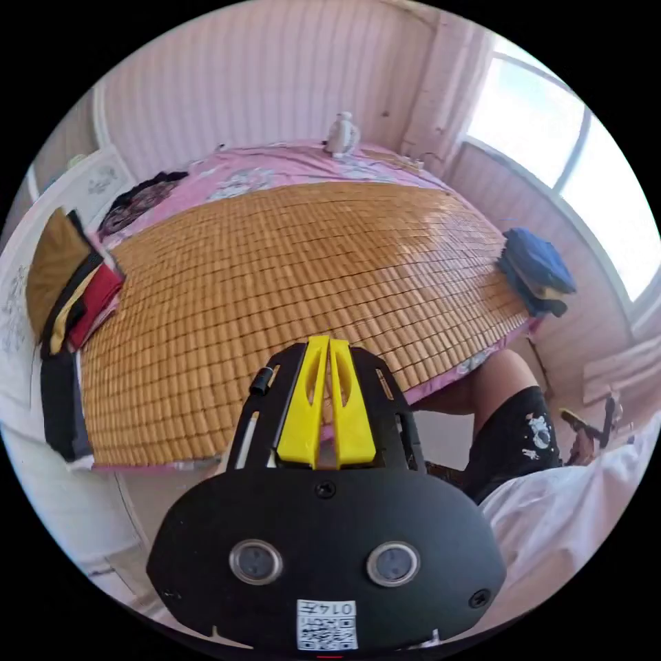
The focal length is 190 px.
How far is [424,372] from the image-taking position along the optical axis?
1.432ft

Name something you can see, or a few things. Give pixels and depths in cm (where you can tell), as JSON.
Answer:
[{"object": "bed", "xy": [413, 227], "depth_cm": 71.7}, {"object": "small white fan", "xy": [342, 132]}, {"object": "woven bamboo mat", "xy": [296, 275], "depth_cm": 52.8}]

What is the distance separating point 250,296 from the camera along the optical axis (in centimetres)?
47.9

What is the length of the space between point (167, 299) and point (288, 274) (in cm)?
37.9

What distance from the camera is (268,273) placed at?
0.520 metres

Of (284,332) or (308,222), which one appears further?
(308,222)

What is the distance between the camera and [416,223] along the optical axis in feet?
2.427

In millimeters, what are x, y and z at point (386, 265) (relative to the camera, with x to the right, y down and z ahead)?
(173, -229, 583)

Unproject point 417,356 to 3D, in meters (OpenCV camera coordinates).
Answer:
(0.211, 0.048, 0.452)

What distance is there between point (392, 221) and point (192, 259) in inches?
30.92

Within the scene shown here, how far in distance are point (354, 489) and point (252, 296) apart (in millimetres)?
508

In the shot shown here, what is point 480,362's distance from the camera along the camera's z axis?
52.6 cm

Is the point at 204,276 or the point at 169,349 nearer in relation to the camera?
the point at 169,349

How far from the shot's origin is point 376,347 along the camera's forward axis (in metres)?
0.451

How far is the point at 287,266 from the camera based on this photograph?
0.541 meters

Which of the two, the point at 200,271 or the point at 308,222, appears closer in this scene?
the point at 200,271

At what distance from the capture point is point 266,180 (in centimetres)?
81.8

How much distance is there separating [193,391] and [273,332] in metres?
0.233
